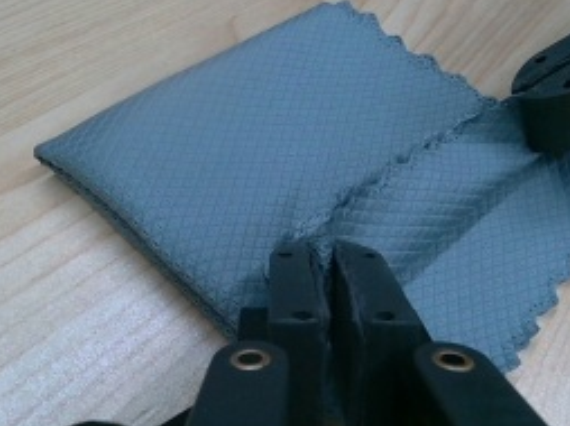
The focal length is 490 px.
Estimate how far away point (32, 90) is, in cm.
14.8
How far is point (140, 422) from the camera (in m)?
0.101
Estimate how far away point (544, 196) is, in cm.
14.6
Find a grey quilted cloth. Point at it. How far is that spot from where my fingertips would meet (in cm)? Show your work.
Where the fingertips would meet: at (315, 288), depth ≈ 11.4 cm
Grey quilted cloth: at (310, 137), depth ≈ 13.5 cm
Ahead = object depth − fingertip depth = 13.5 − 11.4 = 2.1 cm
Right of the fingertips ≈ 0.1 cm
Down from the fingertips ≈ -4.0 cm
Distance = √(ahead² + right² + down²) = √(2.1² + 0.1² + (-4.0)²) = 4.5 cm
